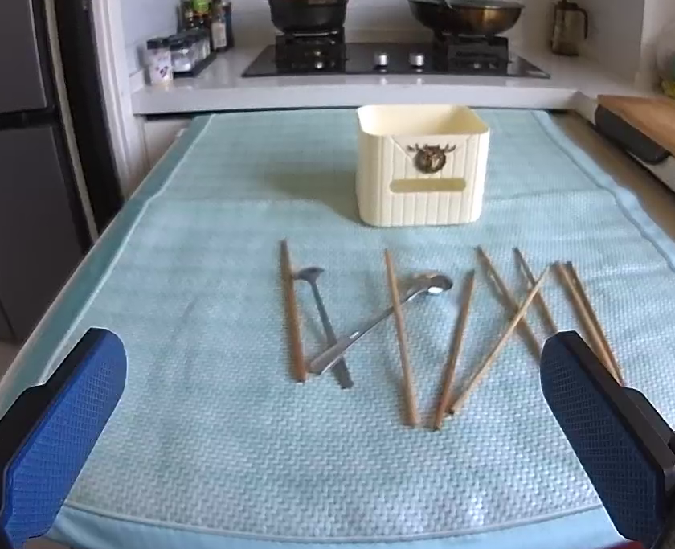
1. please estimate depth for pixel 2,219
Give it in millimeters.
1152 millimeters
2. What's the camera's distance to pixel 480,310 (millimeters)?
498 millimeters
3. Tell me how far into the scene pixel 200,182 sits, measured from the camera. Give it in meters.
0.760 meters
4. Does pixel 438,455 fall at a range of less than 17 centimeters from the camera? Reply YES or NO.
NO
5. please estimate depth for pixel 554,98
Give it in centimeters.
100.2 centimeters
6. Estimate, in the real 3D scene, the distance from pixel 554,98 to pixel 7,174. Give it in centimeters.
137.4 centimeters
